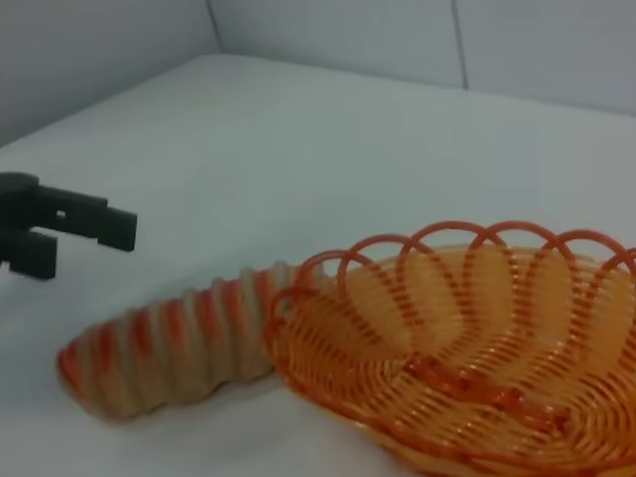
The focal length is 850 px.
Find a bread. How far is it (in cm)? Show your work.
Pixel: (175, 355)
Edge pixels: (168, 299), (204, 399)
Apparent size = sqrt((204 - 168)^2 + (399 - 299)^2) = 106 px
Physical size: about 5.6 cm
Distance from the camera = focal length * physical size / apparent size = 850 * 5.6 / 106 = 44.9 cm
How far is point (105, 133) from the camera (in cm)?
84.6
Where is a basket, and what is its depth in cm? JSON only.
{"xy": [496, 361], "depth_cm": 37.0}
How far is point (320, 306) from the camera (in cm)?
40.0
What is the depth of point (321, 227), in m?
0.55
